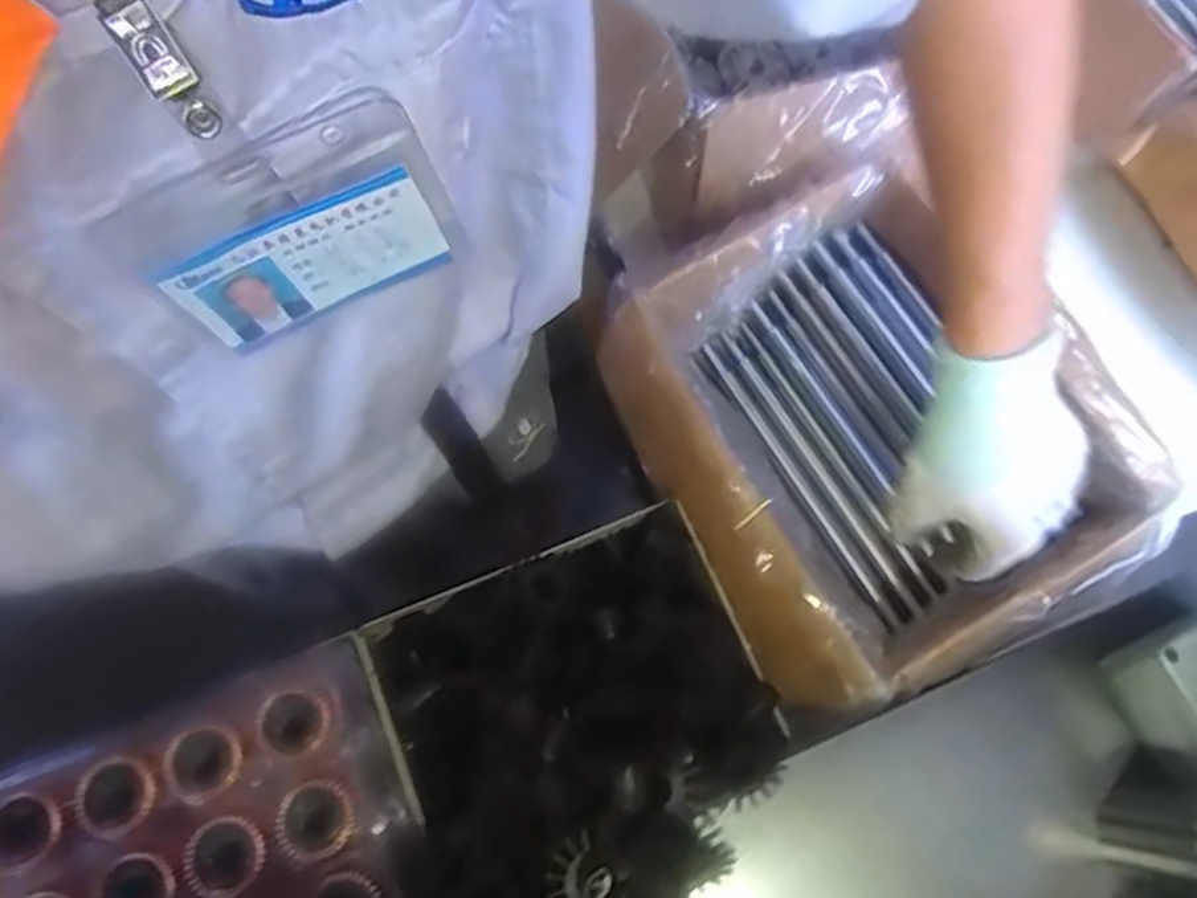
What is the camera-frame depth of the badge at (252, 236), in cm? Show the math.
Edge pixels: (103, 255), (405, 113)
Actual span across the line of sight: about 11.1 cm
Apparent span = sqrt((405 - 103)^2 + (255 - 113)^2) = 334 px
Focal length: about 860 px
Depth = focal length * actual span / apparent span = 860 * 11.1 / 334 = 28.6 cm
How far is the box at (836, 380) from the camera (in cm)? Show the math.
Edge pixels: (690, 522), (1196, 283)
Actual span across the line of sight: about 36.7 cm
Apparent span = sqrt((1196 - 690)^2 + (522 - 283)^2) = 560 px
Depth = focal length * actual span / apparent span = 860 * 36.7 / 560 = 56.4 cm
